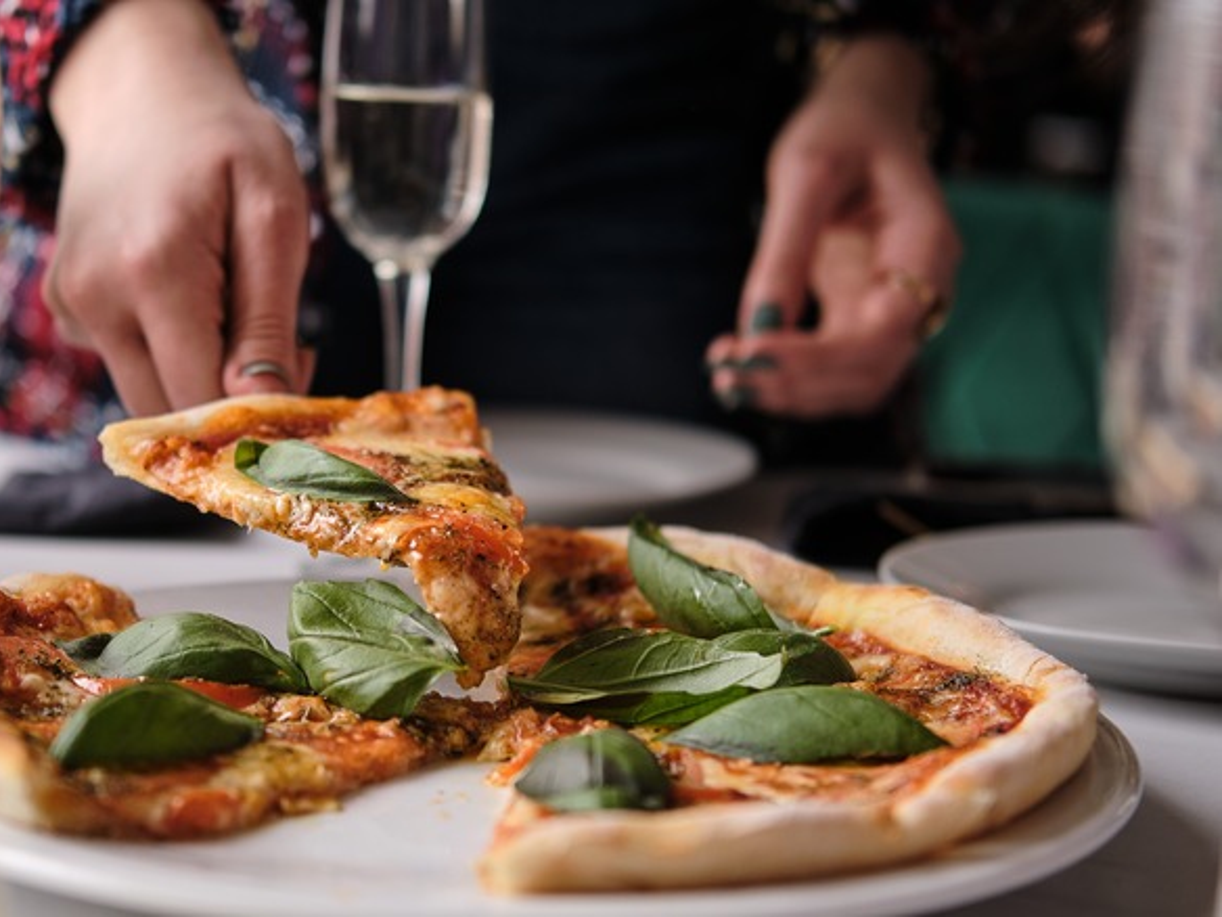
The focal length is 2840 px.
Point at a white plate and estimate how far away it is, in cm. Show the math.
Location: (609, 463)
Edge pixels: (496, 459), (756, 467)
Size in pixels = √((756 − 496)² + (467 − 459)²) = 260 px
Real size ≈ 10.4 cm
Depth = focal length × real size / size in pixels = 2840 × 10.4 / 260 = 113.6 cm
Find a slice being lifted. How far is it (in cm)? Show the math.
Location: (356, 493)
Edge pixels: (109, 426), (524, 555)
Size in pixels = √((524 − 109)² + (555 − 426)²) = 435 px
Real size ≈ 11.6 cm
Depth = focal length × real size / size in pixels = 2840 × 11.6 / 435 = 75.7 cm
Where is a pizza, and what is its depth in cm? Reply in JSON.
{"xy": [542, 731], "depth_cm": 68.4}
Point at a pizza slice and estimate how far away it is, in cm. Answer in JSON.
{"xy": [130, 725], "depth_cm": 62.5}
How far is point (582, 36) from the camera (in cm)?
135.6
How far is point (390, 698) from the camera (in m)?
0.677
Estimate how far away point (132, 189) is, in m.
0.889
